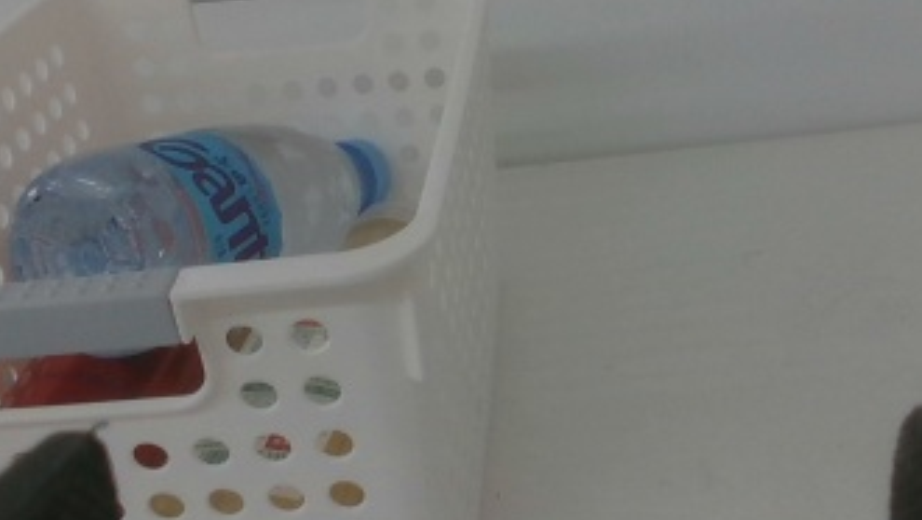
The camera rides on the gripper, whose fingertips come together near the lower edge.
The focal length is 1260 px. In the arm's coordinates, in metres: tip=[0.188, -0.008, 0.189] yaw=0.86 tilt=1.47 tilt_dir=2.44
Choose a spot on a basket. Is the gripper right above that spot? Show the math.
Basket: pixel (294, 471)
Spot straight below the gripper: below the picture
Gap right in the picture: about -0.053 m
Gap up in the picture: about 0.143 m
Picture right, in the arm's axes = (cos(yaw), sin(yaw)) = (cos(0.86), sin(0.86)) = (0.652, 0.758)
Picture up, in the arm's axes = (-sin(yaw), cos(yaw)) = (-0.758, 0.652)
Move = gap right * picture right + gap up * picture up = -0.053 * (0.652, 0.758) + 0.143 * (-0.758, 0.652) = (-0.143, 0.053) m
Goal = tip + move = (0.188, -0.008) + (-0.143, 0.053) = (0.045, 0.045) m
Length of the move = sqrt((-0.143)^2 + 0.053^2) = 0.153 m
Lined up (within 0.02 m)? 0.153 >= 0.02, so no
